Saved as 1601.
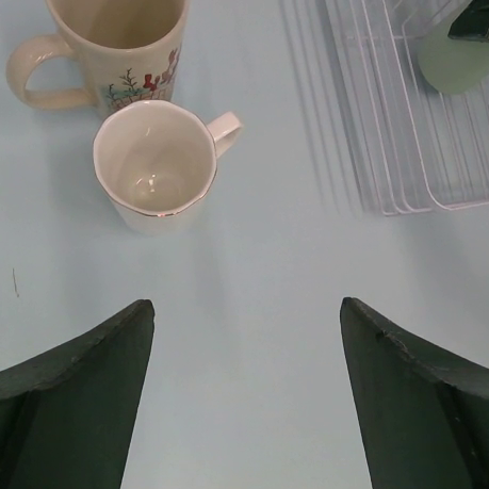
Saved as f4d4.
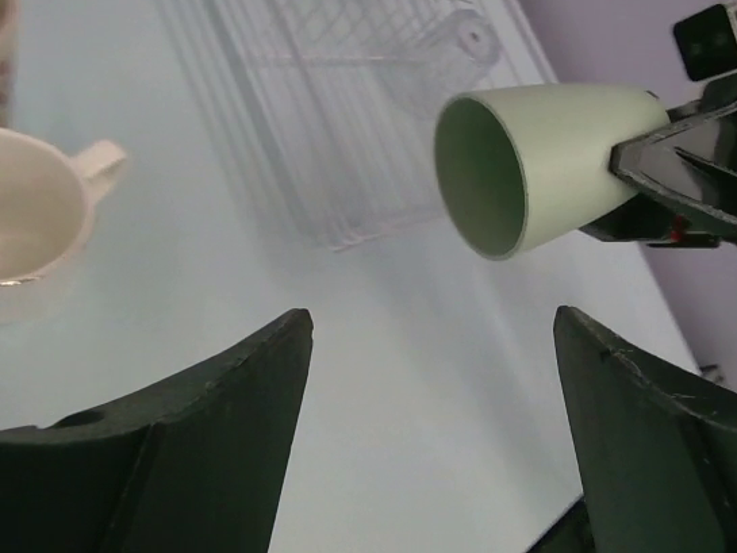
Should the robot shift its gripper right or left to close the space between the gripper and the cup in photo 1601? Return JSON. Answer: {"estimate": "left"}
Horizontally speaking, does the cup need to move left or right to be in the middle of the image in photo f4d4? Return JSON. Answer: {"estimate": "left"}
